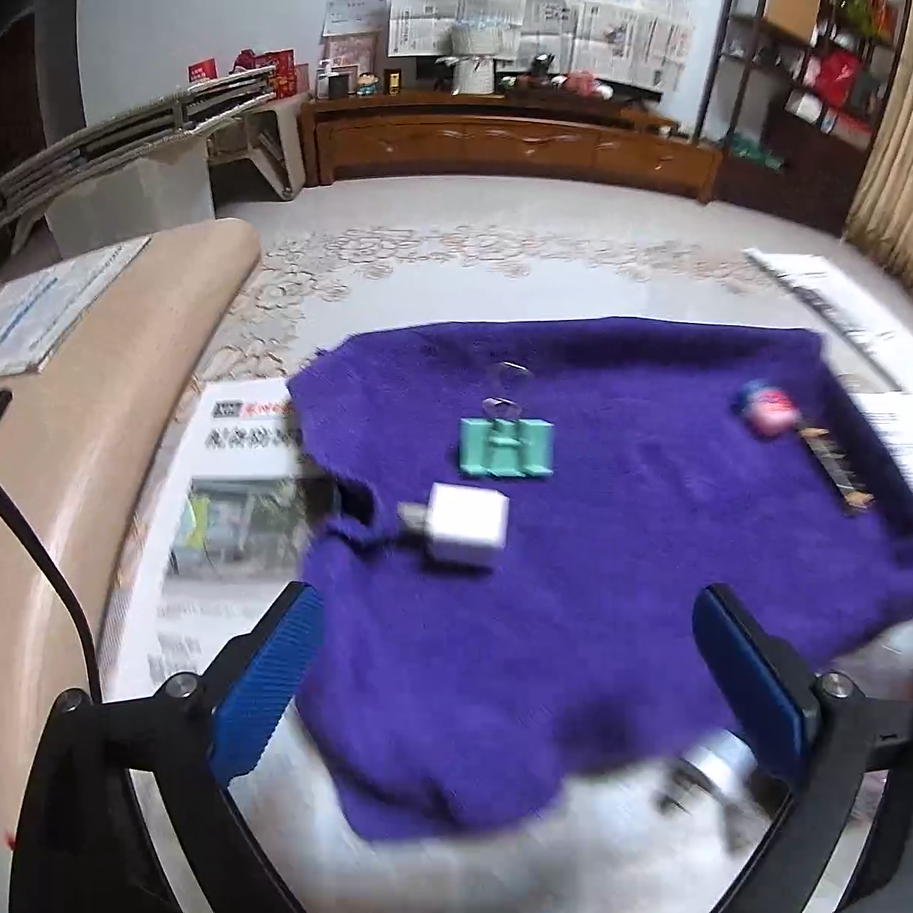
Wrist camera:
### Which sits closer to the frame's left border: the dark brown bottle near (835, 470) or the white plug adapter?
The white plug adapter.

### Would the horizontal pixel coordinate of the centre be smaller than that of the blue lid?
Yes.

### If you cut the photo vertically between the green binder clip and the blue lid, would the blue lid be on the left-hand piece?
No.

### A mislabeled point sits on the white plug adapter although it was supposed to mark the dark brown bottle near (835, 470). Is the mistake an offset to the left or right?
Left.

